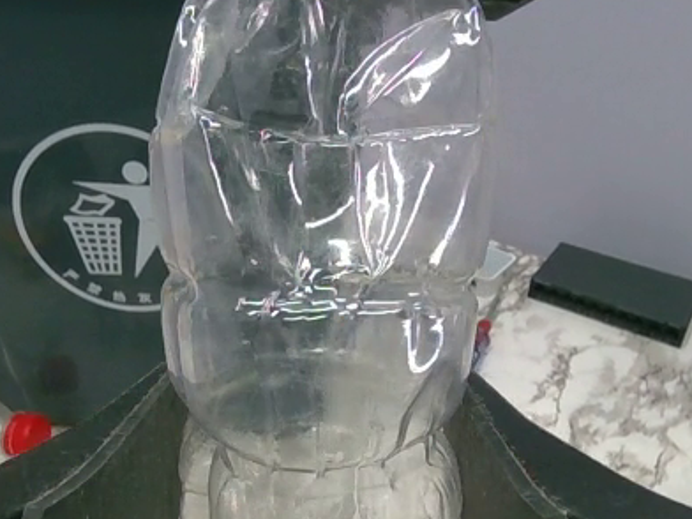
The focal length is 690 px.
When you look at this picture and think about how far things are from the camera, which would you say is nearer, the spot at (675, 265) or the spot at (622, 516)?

spot at (622, 516)

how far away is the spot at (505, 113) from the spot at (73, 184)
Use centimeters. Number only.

54.9

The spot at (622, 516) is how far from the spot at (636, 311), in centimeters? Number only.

67.0

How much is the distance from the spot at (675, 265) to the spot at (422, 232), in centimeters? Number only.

74.0

